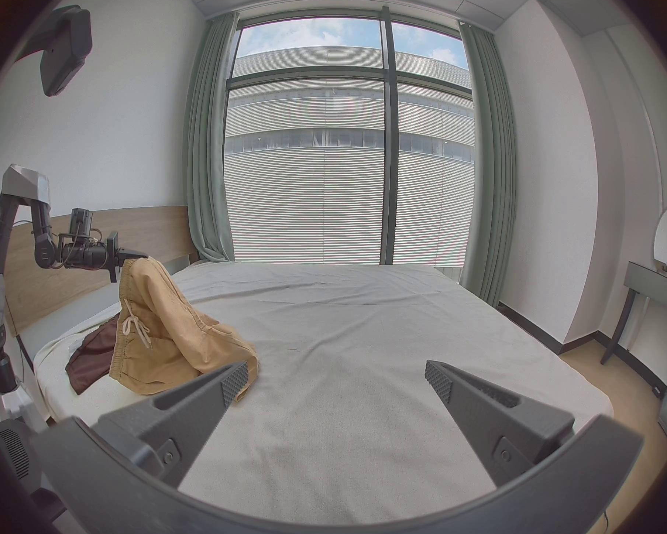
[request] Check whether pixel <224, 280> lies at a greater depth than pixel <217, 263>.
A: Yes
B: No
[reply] B
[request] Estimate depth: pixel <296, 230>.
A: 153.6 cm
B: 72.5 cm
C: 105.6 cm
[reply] A
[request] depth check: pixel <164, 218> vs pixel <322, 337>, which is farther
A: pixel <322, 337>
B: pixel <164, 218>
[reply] B
